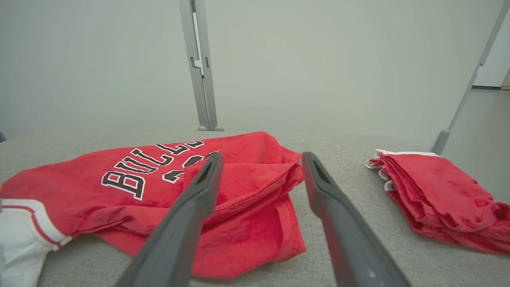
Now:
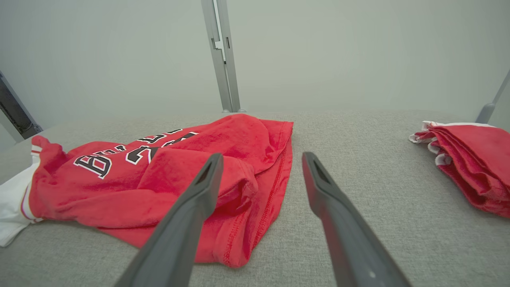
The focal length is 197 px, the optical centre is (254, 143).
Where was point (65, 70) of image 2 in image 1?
[36, 77]
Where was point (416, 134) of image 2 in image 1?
[370, 161]
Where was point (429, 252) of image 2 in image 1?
hidden
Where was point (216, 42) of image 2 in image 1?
[196, 61]
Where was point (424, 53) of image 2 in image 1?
[386, 83]
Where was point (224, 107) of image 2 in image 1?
[201, 124]
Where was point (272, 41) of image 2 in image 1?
[249, 64]
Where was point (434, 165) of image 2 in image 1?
[383, 190]
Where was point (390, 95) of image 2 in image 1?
[357, 120]
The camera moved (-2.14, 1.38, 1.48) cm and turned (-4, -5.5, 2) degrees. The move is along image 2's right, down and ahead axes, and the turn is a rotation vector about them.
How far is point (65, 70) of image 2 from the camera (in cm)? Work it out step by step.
In image 1: (36, 77)
Lens distortion: too large to triangulate
Estimated depth ≈ 78.8 cm
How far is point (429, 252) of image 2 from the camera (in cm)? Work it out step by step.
In image 1: hidden, so can't triangulate
Estimated depth ≈ 16.8 cm
